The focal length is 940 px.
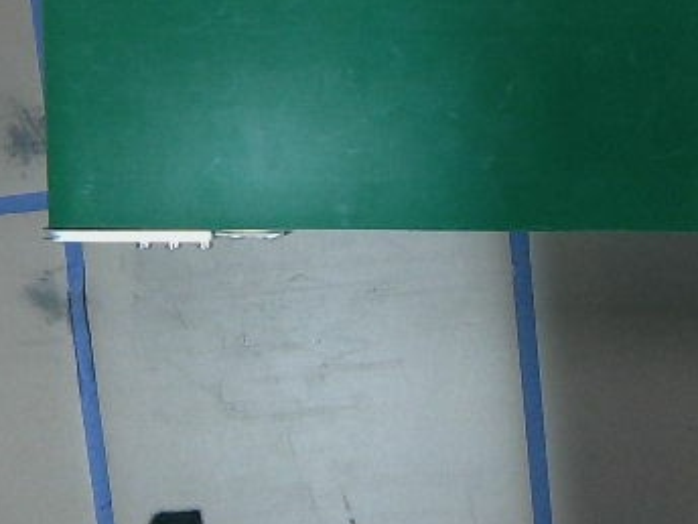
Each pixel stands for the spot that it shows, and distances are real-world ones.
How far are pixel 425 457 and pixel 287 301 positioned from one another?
11.3 cm

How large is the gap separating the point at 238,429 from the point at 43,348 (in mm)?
117

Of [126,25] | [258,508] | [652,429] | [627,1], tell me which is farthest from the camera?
[258,508]

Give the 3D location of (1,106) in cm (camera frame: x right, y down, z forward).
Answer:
(-18.8, -8.4, 51.6)

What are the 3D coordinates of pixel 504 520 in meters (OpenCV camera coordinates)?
(0.084, 0.140, 0.517)

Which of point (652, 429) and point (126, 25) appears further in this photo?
point (652, 429)

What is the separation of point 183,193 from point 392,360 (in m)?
0.150

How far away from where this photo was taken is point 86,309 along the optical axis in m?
0.529

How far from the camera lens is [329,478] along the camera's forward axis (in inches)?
20.71

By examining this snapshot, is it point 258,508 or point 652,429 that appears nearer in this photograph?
point 652,429

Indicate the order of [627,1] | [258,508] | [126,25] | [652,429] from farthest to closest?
[258,508]
[652,429]
[126,25]
[627,1]

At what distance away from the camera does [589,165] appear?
0.411m

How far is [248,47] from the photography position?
42.3cm

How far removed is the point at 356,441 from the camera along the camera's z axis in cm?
52.0

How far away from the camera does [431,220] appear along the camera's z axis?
0.422 metres

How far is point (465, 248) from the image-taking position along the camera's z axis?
495 millimetres

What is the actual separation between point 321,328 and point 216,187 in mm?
115

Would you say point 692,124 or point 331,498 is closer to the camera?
point 692,124

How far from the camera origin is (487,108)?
0.414 meters

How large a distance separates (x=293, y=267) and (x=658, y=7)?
23.0cm

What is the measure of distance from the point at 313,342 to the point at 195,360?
2.59 inches

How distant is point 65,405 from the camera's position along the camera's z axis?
540mm

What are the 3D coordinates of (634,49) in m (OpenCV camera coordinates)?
(0.126, -0.094, 0.403)
